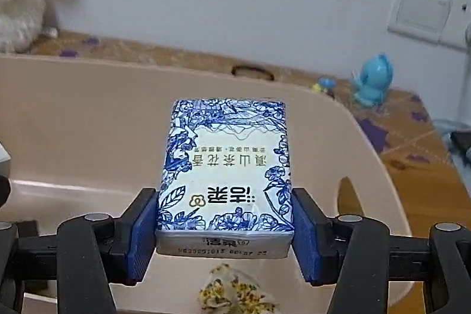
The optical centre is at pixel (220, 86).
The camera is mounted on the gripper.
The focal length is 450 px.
Q: Output the position of the blue-and-white floral tissue pack relative to the camera: x, y, z in inches, axes x forward, y right, z up.
A: 5.2, 0.0, -0.9
